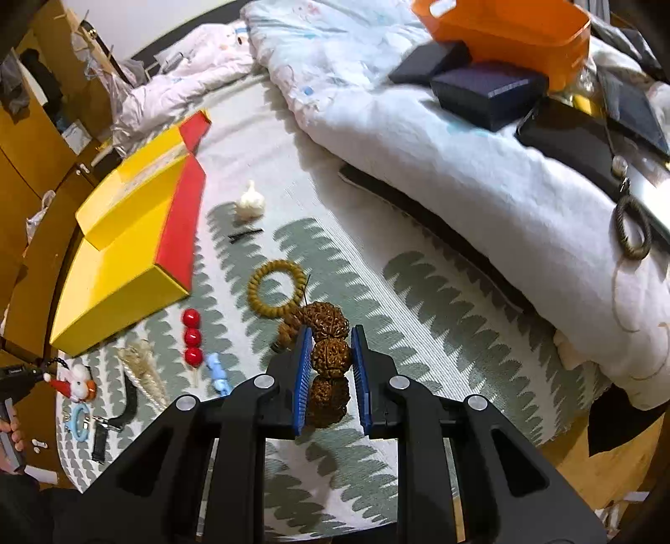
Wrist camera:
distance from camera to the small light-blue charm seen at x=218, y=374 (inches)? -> Roughly 7.8 inches.
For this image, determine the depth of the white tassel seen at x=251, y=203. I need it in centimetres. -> 26.9 centimetres from the camera.
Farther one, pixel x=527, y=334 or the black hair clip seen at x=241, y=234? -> The black hair clip seen at x=241, y=234, by depth.
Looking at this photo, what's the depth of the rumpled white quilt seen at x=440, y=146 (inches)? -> 6.3 inches or so.
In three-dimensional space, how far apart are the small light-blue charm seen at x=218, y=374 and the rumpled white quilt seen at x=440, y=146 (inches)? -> ~10.0 inches
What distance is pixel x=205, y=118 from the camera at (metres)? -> That's 0.501 metres.
